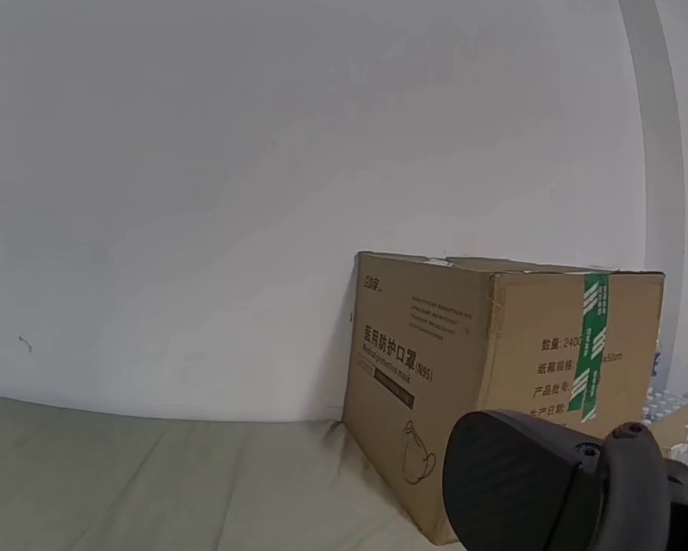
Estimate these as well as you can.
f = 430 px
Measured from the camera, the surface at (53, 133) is 92.1 centimeters away.
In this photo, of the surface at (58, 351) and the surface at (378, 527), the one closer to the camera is the surface at (378, 527).
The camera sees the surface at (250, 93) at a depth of 108.5 centimeters.
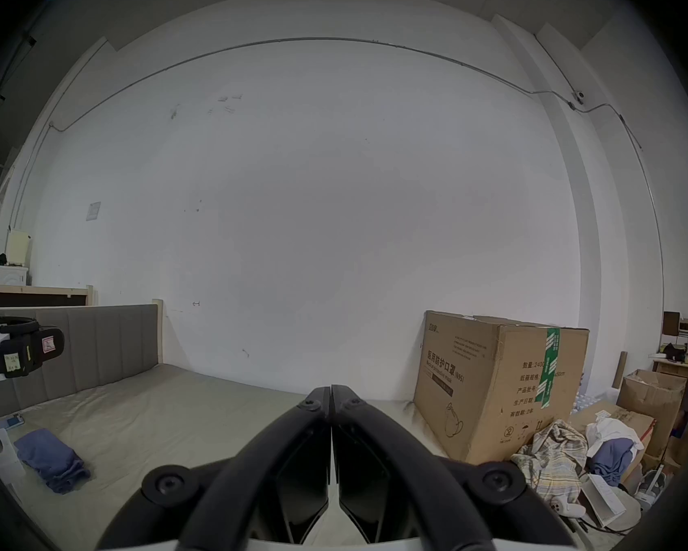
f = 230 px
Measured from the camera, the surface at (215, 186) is 118.9 centimeters away.
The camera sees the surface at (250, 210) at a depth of 117.6 centimeters.
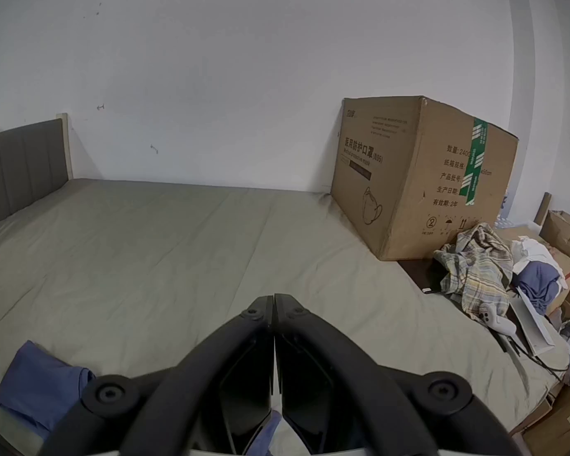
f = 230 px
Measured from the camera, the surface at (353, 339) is 43.3 centimeters away.
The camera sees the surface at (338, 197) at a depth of 109.9 centimeters.
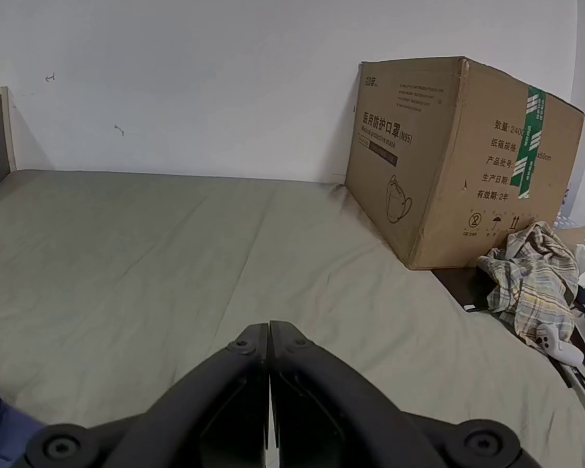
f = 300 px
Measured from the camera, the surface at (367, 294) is 59.3 centimeters away.
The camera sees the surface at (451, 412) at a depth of 35.6 centimeters.
